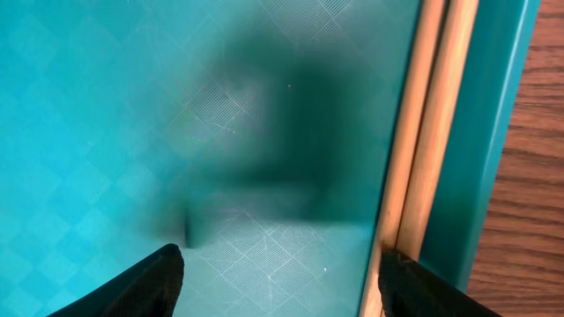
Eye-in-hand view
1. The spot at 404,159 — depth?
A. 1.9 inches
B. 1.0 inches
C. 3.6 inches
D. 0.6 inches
C
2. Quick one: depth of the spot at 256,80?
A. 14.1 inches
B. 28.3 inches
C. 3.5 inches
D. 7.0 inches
C
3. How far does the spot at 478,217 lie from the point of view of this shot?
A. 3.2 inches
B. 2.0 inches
A
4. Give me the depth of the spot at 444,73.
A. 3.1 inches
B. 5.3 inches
A
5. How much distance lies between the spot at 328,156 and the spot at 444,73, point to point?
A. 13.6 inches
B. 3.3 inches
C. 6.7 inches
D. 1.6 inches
D
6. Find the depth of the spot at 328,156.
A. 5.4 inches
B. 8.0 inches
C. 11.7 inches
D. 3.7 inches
D
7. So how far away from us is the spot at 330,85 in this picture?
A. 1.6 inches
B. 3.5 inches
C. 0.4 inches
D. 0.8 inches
B
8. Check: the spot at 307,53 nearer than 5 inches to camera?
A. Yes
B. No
A
